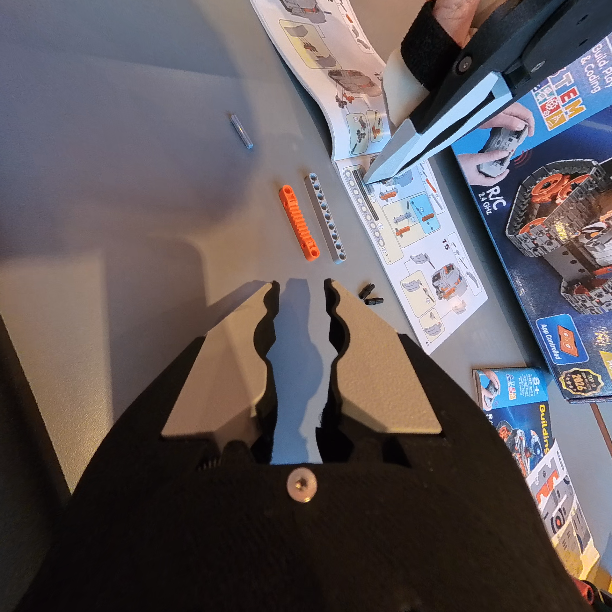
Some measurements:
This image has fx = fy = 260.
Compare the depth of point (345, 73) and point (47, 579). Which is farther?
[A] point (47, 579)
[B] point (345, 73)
[B]
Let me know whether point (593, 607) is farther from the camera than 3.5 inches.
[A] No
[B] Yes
[B]
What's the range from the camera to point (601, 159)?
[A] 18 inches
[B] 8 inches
[B]
